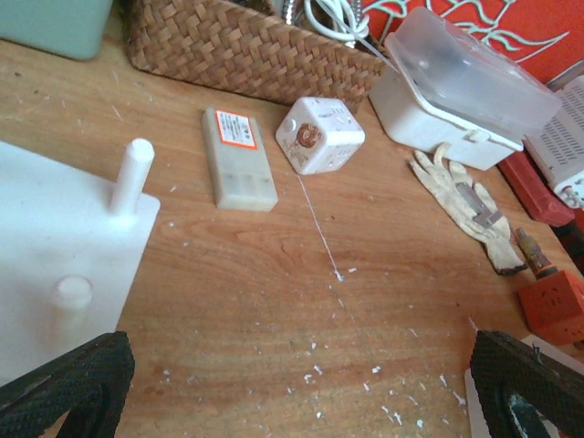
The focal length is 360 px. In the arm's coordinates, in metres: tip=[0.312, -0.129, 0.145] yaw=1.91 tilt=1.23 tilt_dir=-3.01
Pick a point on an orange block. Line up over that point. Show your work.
Orange block: at (552, 301)
Where the gripper would land: (174, 435)
Error right in the image ≈ 0.385 m
Error up in the image ≈ 0.165 m
Image right, in the arm's axes = (cos(yaw), sin(yaw)) = (cos(1.91), sin(1.91)) = (-0.333, 0.943)
Image up, in the arm's axes = (-sin(yaw), cos(yaw)) = (-0.943, -0.333)
Move = error right × image right + error up × image up = 0.385 × (-0.333, 0.943) + 0.165 × (-0.943, -0.333) = (-0.284, 0.308) m
New position = tip + move = (0.312, -0.129) + (-0.284, 0.308) = (0.028, 0.179) m
Distance to move = √((-0.284)² + 0.308²) = 0.419 m
Lined up already (within 0.02 m)? 0.419 ≥ 0.02, so no
